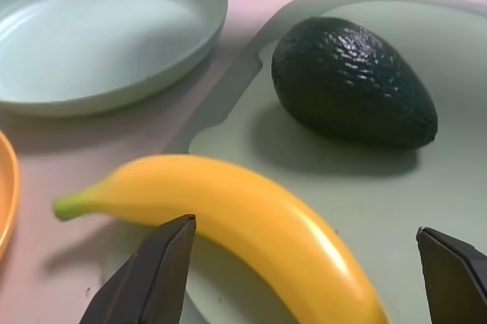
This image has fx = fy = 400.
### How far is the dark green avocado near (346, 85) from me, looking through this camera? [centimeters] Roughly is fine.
20

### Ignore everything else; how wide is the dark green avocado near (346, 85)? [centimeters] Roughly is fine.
8

